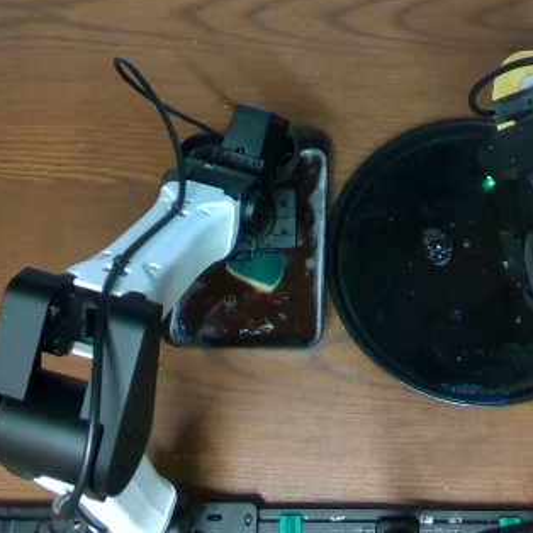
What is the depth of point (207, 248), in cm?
60.6
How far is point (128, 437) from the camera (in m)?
0.476
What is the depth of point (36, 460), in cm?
46.4
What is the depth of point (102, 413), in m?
0.457
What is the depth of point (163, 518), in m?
0.673
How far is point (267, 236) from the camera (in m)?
0.832
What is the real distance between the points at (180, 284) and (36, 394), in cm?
13.1
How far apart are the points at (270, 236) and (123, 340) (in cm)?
38.4
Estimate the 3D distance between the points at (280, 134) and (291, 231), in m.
0.125
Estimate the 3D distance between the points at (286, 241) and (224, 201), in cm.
21.5
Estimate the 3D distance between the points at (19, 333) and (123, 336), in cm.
6.5
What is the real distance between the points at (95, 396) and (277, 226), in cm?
39.6
